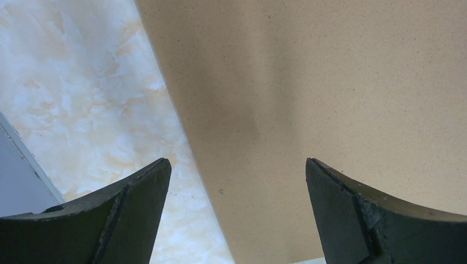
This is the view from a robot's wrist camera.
* **the plain brown rectangular backing board at (325, 80) left-right relation to gripper:** right
* **the plain brown rectangular backing board at (325, 80) depth from viewpoint:** 18.6 centimeters
